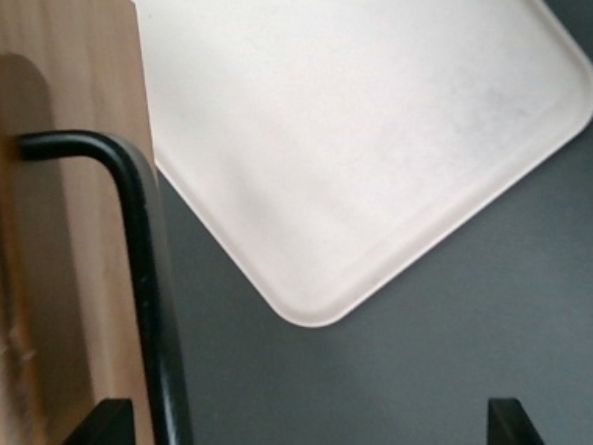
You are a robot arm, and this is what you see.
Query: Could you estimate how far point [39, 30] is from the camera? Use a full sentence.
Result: Point [39, 30] has a depth from the camera of 0.177 m.
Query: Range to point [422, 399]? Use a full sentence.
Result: Looking through the camera, point [422, 399] is about 0.430 m away.
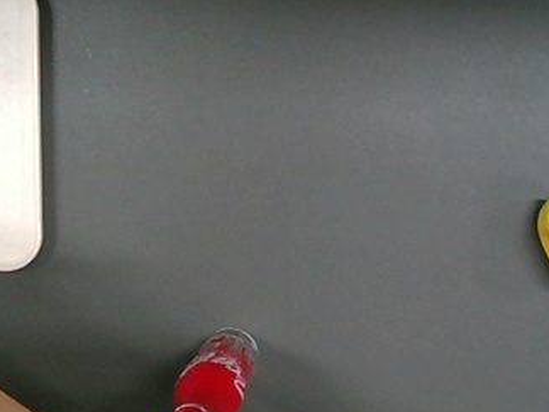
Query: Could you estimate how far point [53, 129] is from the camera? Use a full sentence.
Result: Point [53, 129] has a depth from the camera of 0.618 m.
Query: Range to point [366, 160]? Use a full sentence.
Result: Looking through the camera, point [366, 160] is about 0.593 m away.
